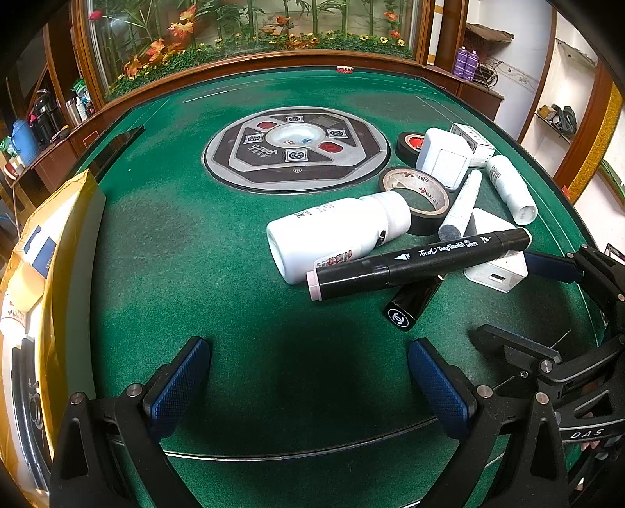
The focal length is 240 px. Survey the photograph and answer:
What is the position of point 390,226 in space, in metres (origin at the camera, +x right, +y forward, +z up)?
(0.044, 0.124, 0.024)

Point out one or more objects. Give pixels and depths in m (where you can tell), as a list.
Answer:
- yellow box (43,250)
- black tape roll (410,145): 0.192 m
- white bottle (335,234): 0.113 m
- wooden rail (254,59)
- white charger block (496,272): 0.117 m
- black lipstick tube (410,306): 0.108 m

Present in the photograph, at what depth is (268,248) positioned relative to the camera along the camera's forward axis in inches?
5.71

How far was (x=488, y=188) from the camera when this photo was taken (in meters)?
0.189

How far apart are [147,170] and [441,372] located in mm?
304

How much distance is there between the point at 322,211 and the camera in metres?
0.116

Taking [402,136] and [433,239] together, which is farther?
[402,136]

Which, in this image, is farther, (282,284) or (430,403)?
(282,284)

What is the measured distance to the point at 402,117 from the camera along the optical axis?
0.883 feet

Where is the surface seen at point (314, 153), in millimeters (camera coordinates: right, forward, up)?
(5, 201, 107)

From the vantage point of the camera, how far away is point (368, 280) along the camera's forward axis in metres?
0.103

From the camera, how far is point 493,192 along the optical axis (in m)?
0.187

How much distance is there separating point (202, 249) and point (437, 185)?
176 millimetres

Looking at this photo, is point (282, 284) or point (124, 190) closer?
point (282, 284)

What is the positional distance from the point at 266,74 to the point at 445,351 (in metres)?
0.606

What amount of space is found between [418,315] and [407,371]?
29 mm

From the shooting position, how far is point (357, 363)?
10.9 centimetres

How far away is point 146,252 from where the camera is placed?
0.474 feet
